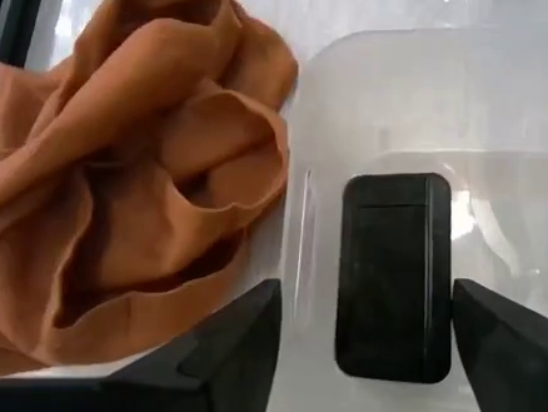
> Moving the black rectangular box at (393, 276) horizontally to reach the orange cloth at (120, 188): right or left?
left
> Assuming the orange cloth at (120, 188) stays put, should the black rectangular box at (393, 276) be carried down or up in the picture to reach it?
up
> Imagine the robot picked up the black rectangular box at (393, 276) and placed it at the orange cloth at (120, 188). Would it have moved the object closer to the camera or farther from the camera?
farther
